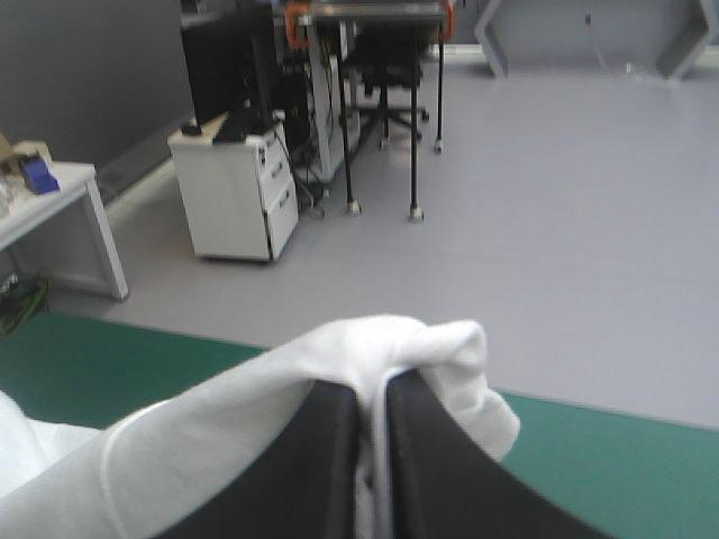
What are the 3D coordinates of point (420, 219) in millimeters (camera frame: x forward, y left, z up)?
(2805, -316, 122)

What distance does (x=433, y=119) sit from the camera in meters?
3.87

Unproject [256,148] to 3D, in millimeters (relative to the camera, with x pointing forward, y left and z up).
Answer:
(2315, 424, 396)

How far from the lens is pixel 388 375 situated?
0.10 meters

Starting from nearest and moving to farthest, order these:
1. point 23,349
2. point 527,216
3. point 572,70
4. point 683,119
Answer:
point 23,349
point 527,216
point 683,119
point 572,70

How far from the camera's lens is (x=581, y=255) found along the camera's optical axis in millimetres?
2438

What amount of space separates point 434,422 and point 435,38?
2.91m

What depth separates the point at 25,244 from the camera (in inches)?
96.28

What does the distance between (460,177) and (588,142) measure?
3.121 feet

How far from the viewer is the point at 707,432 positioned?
781 millimetres

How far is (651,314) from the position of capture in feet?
6.81

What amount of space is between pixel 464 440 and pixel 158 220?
3.10 m

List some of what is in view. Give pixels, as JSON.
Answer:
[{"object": "T-shirt", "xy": [226, 450]}]

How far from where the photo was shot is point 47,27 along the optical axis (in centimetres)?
264.7

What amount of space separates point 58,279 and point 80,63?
115.1 cm

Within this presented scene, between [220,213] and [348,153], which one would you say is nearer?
[220,213]

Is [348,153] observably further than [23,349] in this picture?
Yes

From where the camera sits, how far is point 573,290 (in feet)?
7.31
